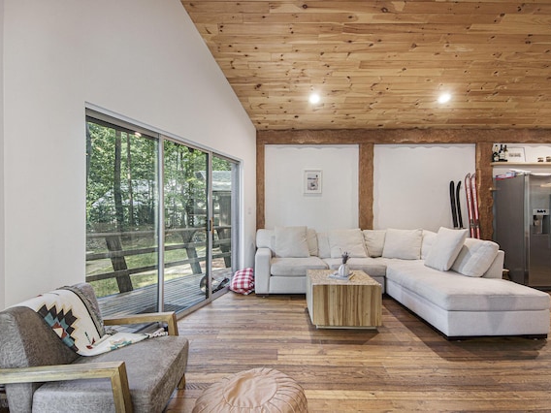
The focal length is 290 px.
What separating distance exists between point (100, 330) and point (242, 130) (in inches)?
138

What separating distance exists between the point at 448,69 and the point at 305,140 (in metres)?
2.32

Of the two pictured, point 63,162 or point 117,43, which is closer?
point 63,162

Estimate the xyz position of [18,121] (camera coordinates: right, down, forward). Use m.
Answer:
(-1.42, -0.47, 1.61)

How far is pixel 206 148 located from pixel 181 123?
599 mm

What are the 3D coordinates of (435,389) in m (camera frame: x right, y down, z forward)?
(1.11, 1.27, 2.01)

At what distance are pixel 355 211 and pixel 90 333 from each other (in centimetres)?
438

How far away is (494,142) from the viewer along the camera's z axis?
5.05 metres

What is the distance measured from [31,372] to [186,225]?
7.17 feet

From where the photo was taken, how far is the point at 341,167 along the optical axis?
525 cm

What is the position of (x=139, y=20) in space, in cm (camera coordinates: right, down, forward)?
(-117, -159, 248)

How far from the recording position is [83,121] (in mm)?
2014

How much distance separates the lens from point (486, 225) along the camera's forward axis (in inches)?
195

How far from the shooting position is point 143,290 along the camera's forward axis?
2.77 meters

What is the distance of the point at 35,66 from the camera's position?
66.4 inches

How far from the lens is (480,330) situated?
2687 mm

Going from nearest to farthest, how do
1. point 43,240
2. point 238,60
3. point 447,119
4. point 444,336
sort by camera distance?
point 43,240
point 444,336
point 238,60
point 447,119

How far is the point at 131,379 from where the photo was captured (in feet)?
4.68

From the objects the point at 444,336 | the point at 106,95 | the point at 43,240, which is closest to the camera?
the point at 43,240

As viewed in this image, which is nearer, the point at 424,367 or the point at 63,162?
the point at 63,162

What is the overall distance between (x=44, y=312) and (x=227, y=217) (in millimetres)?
2981

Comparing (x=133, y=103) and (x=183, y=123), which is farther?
(x=183, y=123)

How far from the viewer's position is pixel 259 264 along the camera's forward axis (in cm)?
411
